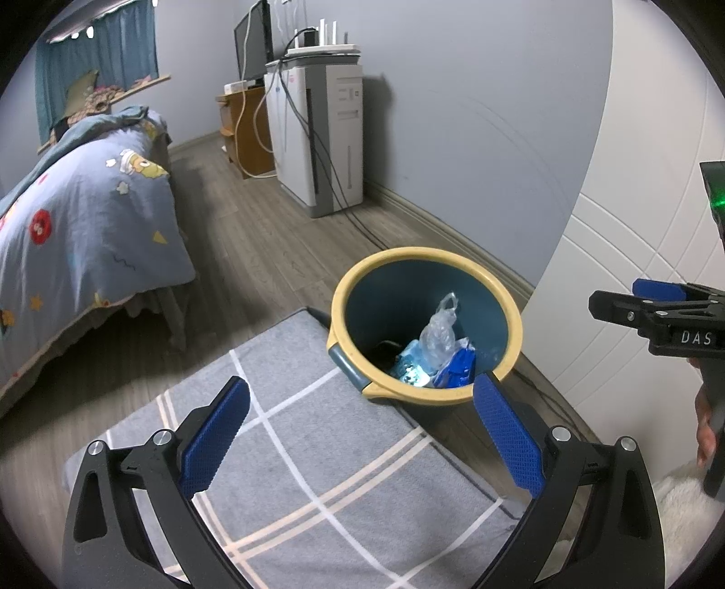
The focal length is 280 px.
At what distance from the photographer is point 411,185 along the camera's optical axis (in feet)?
2.96

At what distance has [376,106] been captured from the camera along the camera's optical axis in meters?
0.83

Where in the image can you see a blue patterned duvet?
[86,217]

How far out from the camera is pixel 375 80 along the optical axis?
0.76m

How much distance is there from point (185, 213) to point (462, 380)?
4.427ft

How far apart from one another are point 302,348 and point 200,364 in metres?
0.40

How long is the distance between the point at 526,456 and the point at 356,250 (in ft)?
2.77

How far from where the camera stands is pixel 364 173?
3.588ft

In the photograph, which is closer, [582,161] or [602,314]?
[602,314]

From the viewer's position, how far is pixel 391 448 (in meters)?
0.27

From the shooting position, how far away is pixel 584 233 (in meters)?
0.36

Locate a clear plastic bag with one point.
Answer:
[437, 333]

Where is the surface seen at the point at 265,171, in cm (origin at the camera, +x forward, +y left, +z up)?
(136.5, 54.2, 71.0)

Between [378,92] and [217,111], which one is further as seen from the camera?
[217,111]

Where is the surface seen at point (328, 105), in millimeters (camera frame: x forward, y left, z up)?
(737, 111, 624)

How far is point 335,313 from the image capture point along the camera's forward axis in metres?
0.35

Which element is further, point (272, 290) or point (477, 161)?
point (272, 290)

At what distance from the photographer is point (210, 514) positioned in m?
0.20

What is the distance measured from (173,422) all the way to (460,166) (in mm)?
854

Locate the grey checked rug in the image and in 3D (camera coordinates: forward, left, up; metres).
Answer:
[316, 489], at (0.237, 0.048, -0.196)
